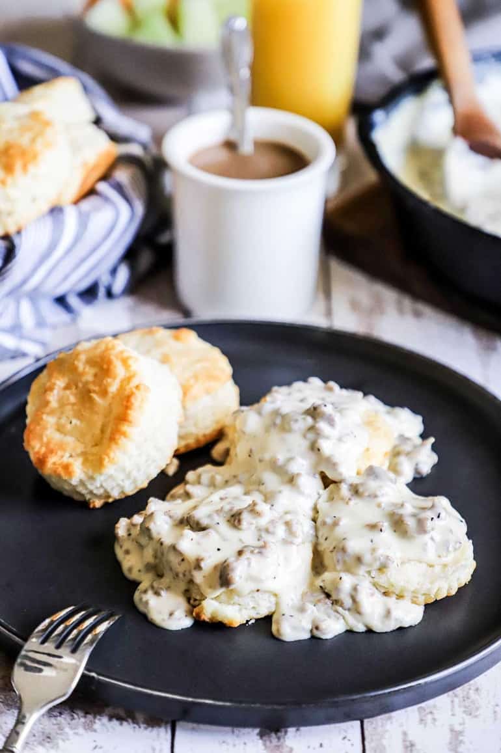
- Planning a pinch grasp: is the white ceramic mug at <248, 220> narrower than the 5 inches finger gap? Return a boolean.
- True
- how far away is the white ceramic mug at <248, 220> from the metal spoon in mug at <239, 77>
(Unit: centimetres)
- About 7.6 centimetres.
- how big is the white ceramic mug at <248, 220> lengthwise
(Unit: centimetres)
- About 10.4 centimetres.
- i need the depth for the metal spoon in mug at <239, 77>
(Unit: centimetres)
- About 71.7 centimetres.
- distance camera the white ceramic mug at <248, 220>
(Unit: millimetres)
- About 698 millimetres.
